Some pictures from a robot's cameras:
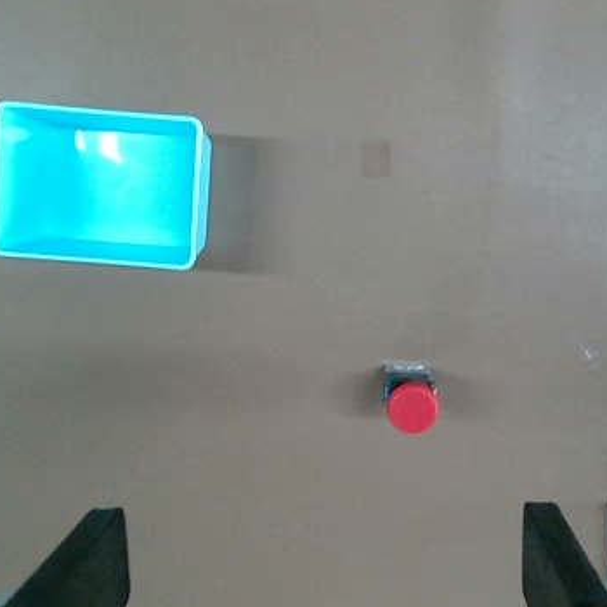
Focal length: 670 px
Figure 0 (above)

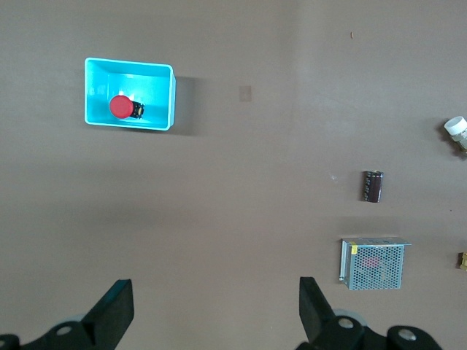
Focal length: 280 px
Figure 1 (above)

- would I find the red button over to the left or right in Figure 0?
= right
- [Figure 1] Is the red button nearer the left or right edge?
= left
